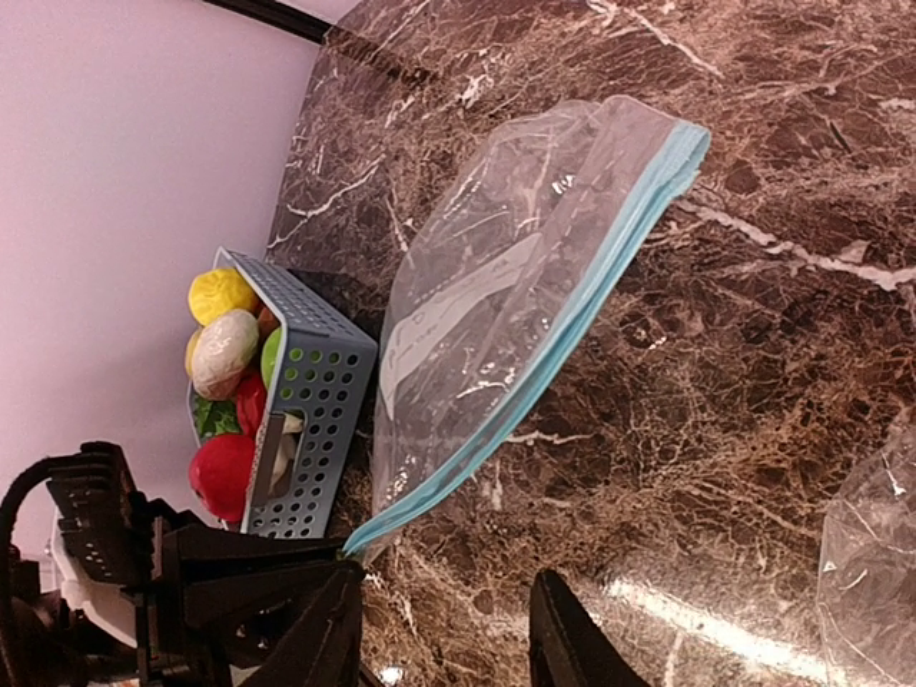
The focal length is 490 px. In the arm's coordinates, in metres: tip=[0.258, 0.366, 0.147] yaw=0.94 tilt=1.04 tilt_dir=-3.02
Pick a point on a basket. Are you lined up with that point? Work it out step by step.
Basket: at (325, 357)
Where the gripper would land if lowered straight down: (691, 516)
Gap right in the image ~ -0.231 m
Gap up in the image ~ 0.099 m
Image right, in the arm's axes = (cos(yaw), sin(yaw)) = (cos(0.94), sin(0.94)) = (0.590, 0.808)
Image up, in the arm's axes = (-sin(yaw), cos(yaw)) = (-0.808, 0.590)
Move = gap right * image right + gap up * image up = -0.231 * (0.590, 0.808) + 0.099 * (-0.808, 0.590) = (-0.216, -0.128) m
Target = tip + move = (0.258, 0.366) + (-0.216, -0.128) = (0.042, 0.238) m
Length of the move = sqrt((-0.216)**2 + (-0.128)**2) = 0.251 m
Lined up (within 0.02 m)? 0.251 >= 0.02, so no
